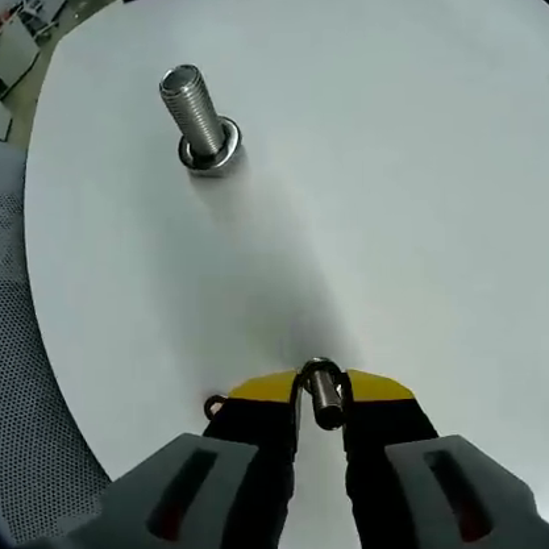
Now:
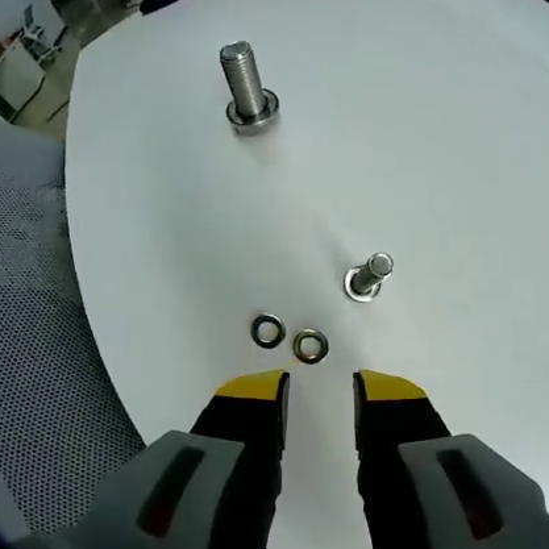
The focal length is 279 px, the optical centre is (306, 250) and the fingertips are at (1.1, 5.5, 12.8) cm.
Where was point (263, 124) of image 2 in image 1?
[222, 166]
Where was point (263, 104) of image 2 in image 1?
[222, 141]
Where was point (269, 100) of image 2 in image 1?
[229, 134]
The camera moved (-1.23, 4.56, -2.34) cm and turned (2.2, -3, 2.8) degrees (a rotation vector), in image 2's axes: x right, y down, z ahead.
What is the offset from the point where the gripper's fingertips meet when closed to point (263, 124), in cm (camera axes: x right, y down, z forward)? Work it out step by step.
In image 1: (222, 166)
Lens distortion: too large to triangulate
Depth by eye ~ 17.2 cm
Right of the camera ~ -2.8 cm
Down from the camera ~ -8.5 cm
From the fingertips = (right, down, depth) - fingertips = (-2.8, -8.5, 17.2) - (1.1, 5.5, 12.8) = (-3.9, -14.0, 4.4) cm
Between the fingers? no
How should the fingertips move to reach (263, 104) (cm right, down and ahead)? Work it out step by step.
In image 1: (222, 141)
Lens distortion: too large to triangulate
Depth by eye ~ 16.5 cm
Right of the camera ~ -2.8 cm
Down from the camera ~ -9.7 cm
From the fingertips = (right, down, depth) - fingertips = (-2.8, -9.7, 16.5) - (1.1, 5.5, 12.8) = (-3.9, -15.2, 3.7) cm
Between the fingers? no
